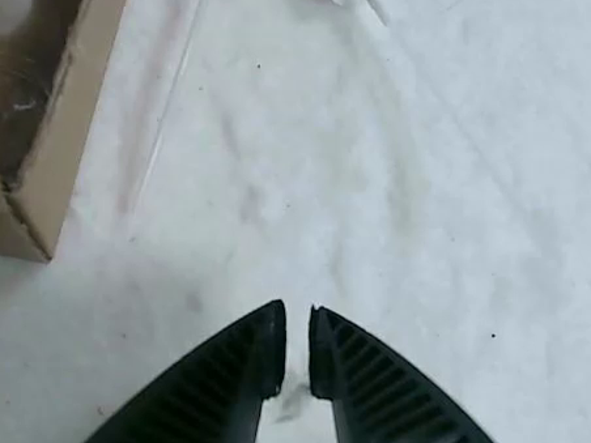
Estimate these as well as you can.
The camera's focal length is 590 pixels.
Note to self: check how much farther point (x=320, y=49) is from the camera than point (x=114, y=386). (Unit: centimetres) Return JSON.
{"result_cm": 5.5}
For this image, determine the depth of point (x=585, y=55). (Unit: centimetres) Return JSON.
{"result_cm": 26.4}
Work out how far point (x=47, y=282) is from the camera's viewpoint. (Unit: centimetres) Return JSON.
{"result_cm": 18.3}
